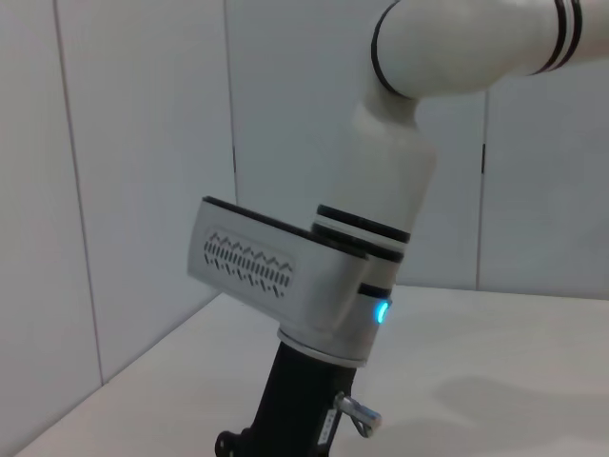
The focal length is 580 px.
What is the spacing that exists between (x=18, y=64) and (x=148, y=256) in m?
0.281

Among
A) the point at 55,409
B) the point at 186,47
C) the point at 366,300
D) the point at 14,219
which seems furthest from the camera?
the point at 186,47

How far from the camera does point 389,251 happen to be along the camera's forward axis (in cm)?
33.5

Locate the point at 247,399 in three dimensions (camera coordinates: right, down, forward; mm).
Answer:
(-53, 177, 611)

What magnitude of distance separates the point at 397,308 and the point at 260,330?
0.673 ft

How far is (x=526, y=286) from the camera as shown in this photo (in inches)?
34.25

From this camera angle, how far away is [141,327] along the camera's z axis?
28.16 inches

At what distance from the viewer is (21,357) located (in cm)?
53.8

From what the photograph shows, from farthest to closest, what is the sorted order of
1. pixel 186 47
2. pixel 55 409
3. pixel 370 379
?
pixel 186 47 > pixel 370 379 > pixel 55 409

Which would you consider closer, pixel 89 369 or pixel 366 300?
pixel 366 300

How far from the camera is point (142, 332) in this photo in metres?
0.718

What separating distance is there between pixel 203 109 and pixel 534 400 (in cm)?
56.3

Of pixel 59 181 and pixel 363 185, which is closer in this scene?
pixel 363 185

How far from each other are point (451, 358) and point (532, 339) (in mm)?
121

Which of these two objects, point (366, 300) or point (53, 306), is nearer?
point (366, 300)

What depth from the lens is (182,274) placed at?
0.802 meters

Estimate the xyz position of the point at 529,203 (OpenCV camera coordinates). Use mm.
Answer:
(329, -40, 831)

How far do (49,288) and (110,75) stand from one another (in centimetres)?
23.6

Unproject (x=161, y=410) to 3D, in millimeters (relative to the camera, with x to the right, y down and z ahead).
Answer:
(-140, 184, 595)

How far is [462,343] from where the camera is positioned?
73.1 cm

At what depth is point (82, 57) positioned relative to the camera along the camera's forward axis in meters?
0.588

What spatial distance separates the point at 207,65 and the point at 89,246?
348mm

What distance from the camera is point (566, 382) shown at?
2.080ft
